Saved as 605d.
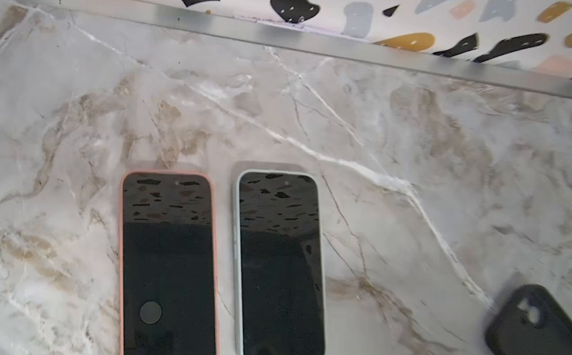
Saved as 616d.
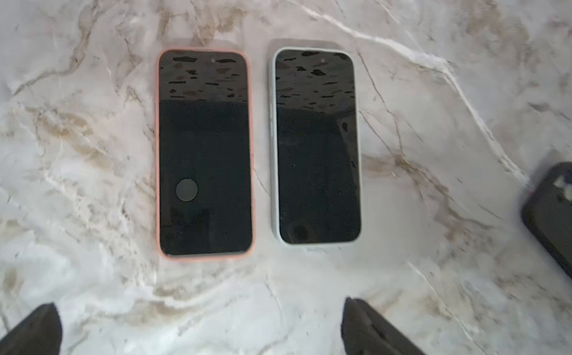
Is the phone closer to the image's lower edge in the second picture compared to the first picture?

no

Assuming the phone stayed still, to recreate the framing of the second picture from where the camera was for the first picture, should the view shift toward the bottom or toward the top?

toward the bottom

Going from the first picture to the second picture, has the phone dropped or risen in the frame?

risen

